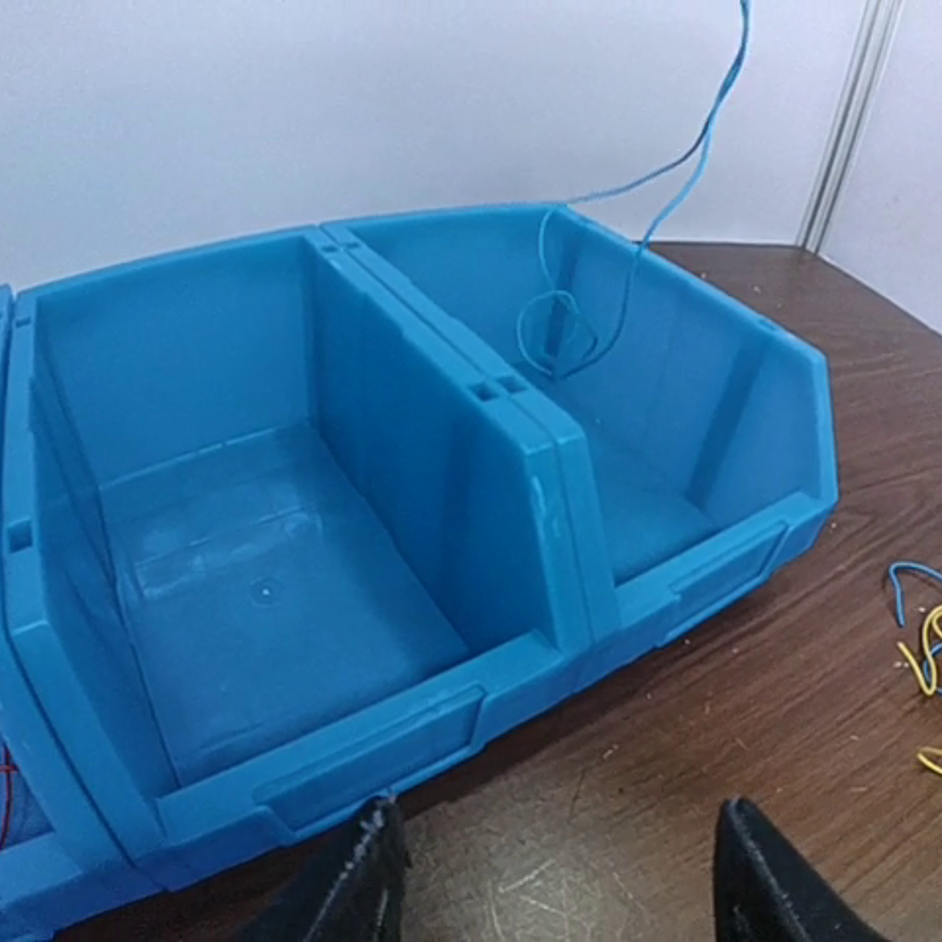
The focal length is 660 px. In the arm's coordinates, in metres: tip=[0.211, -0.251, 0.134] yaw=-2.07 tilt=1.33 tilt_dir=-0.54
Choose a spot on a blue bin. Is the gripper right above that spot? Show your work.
Blue bin: pixel (293, 579)
Going straight down, the gripper lands: below the image
Offset right in the image ≈ -0.096 m
Offset up in the image ≈ 0.147 m
Image right, in the arm's axes = (cos(yaw), sin(yaw)) = (cos(-2.07), sin(-2.07)) = (-0.479, -0.878)
Image up, in the arm's axes = (-sin(yaw), cos(yaw)) = (0.878, -0.479)
Move = offset right × image right + offset up × image up = -0.096 × (-0.479, -0.878) + 0.147 × (0.878, -0.479) = (0.175, 0.014) m
Goal = tip + move = (0.211, -0.251) + (0.175, 0.014) = (0.386, -0.237) m
Length of the move = √(0.175² + 0.014²) = 0.176 m
Lined up (within 0.02 m)? 0.176 ≥ 0.02, so no
